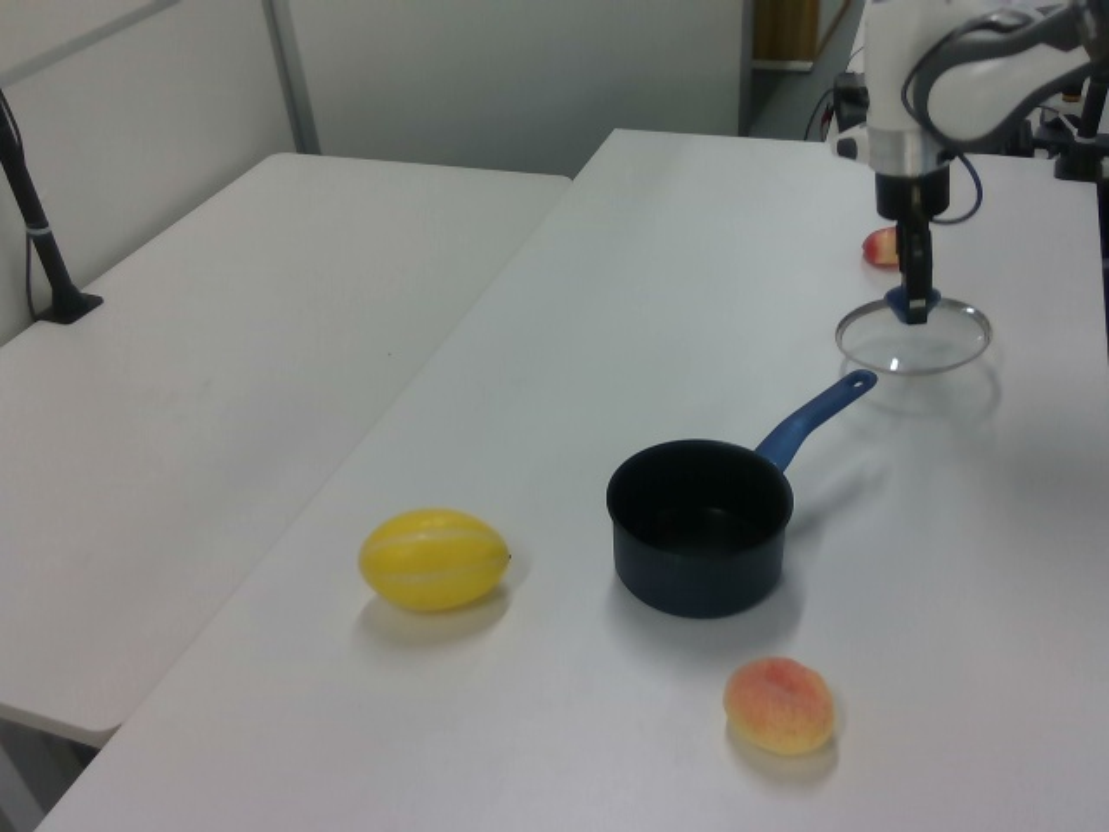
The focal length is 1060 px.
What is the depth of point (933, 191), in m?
1.100
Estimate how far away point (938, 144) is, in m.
1.068
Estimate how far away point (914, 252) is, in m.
1.107
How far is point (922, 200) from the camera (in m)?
1.104
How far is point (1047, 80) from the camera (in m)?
0.899
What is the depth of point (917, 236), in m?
1.126
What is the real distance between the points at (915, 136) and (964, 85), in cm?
13.8
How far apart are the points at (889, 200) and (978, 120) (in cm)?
19.1
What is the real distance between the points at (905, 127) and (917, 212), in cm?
9.5
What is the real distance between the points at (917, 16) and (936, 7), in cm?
1.9
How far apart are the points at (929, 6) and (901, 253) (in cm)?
26.1
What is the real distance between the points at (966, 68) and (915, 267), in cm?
24.5
